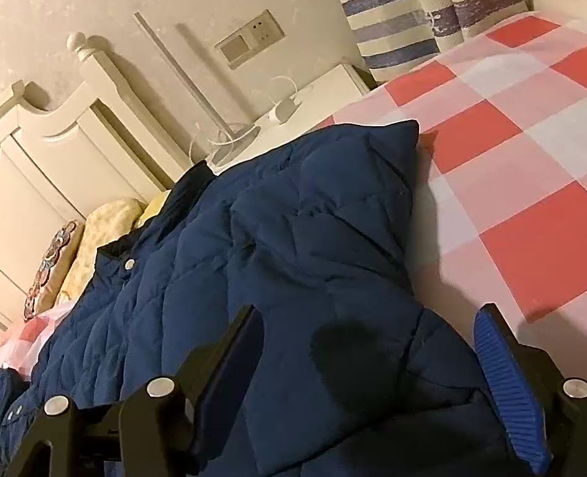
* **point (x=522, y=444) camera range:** 2.5 inches
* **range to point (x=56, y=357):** 14.9 inches
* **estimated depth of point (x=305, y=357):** 5.7 inches
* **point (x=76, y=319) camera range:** 15.3 inches
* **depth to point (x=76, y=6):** 32.5 inches
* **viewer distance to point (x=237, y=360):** 3.9 inches
